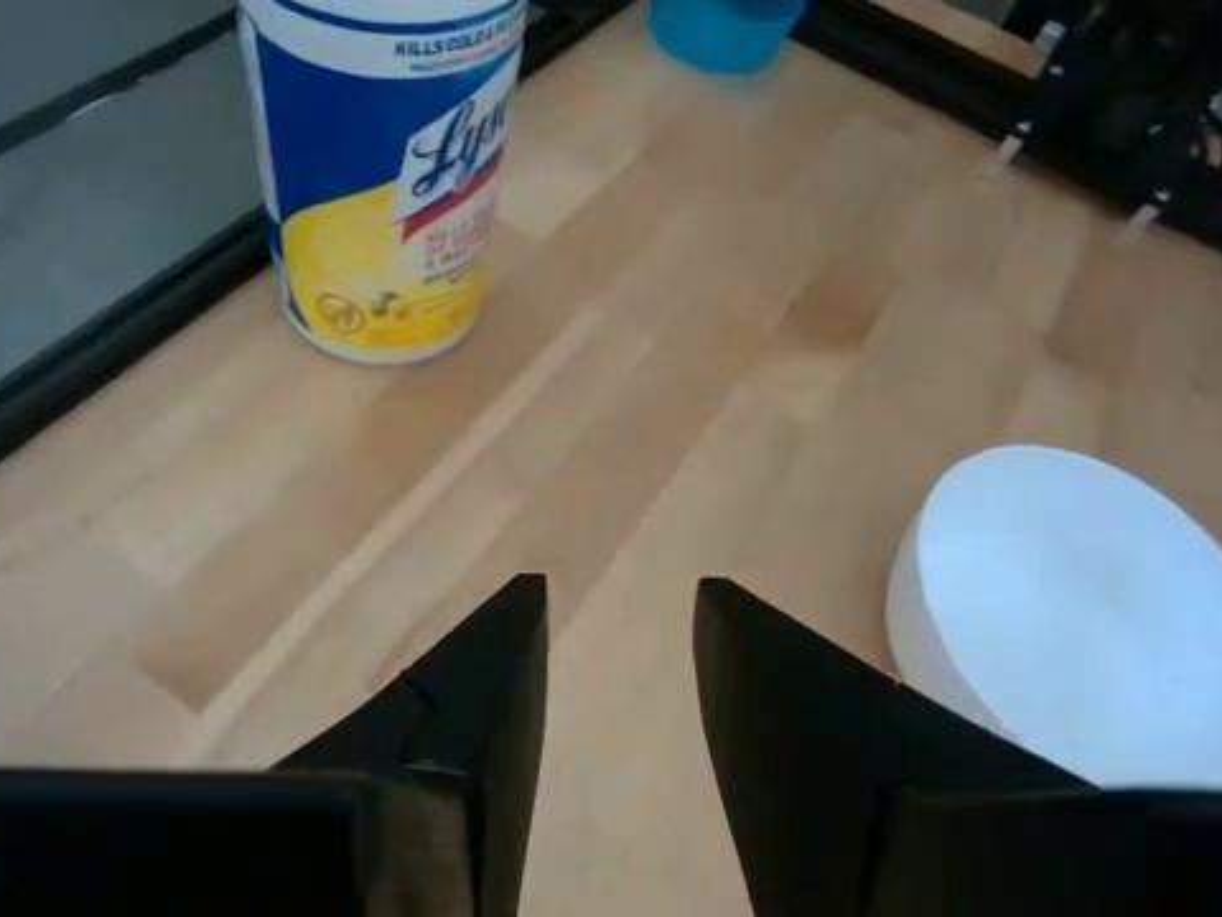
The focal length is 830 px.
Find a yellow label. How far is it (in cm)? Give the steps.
Pixel: (347, 263)
Edge pixels: (283, 264), (481, 270)
Apparent span = √((481 - 283)² + (270 - 264)²) = 198 px
Physical span ≈ 9.1 cm
Distance = focal length · physical span / apparent span = 830 · 9.1 / 198 = 38.1 cm
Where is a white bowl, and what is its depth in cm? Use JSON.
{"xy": [1098, 612], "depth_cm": 38.4}
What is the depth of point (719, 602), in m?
0.098
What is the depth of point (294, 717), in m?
0.314
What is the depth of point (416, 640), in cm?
33.8
